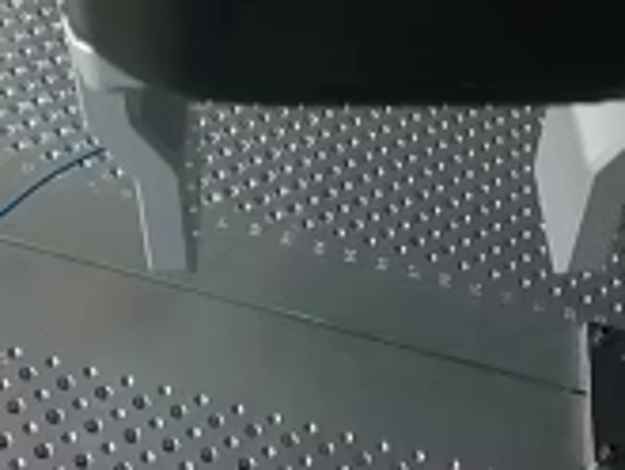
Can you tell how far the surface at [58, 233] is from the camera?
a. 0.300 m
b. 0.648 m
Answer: b. 0.648 m
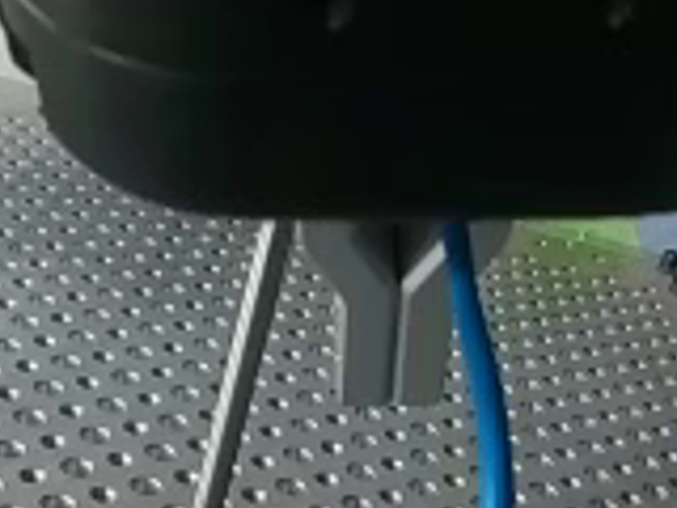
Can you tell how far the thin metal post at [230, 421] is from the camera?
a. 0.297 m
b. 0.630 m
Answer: a. 0.297 m
